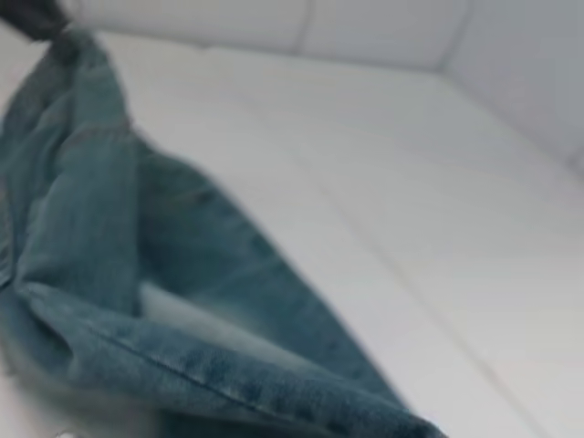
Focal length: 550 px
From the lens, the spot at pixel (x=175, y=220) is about five hundred four millimetres away.
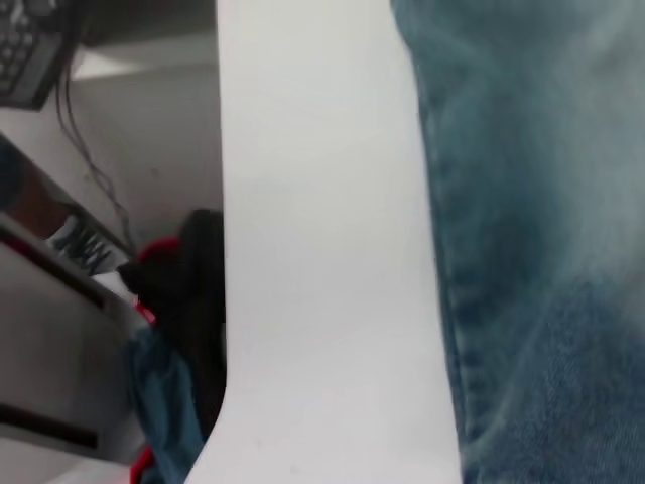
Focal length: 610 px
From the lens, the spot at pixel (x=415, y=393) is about two hundred thirty-three millimetres away.
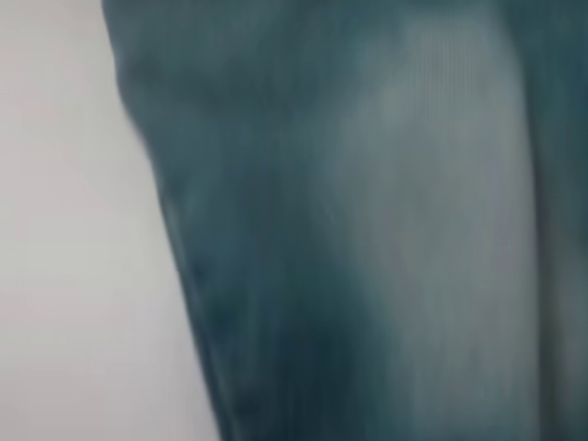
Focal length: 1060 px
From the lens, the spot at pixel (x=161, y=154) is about three hundred seventy millimetres away.
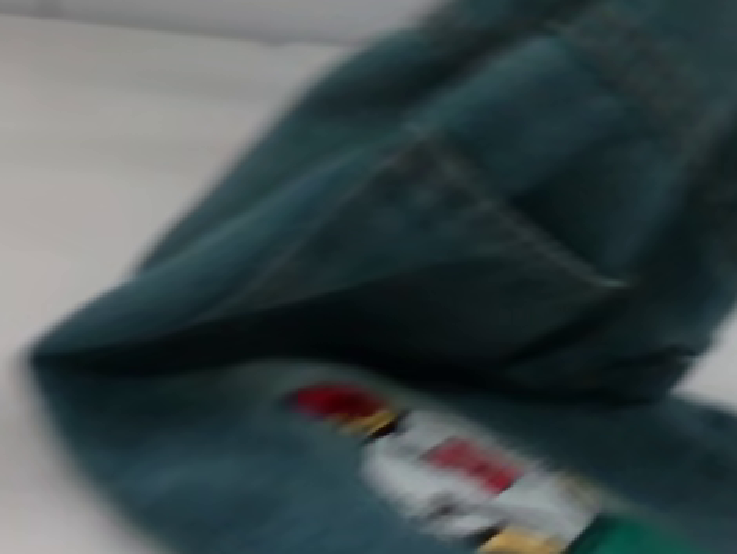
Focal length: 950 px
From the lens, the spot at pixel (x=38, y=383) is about two hundred seventy-nine millimetres away.
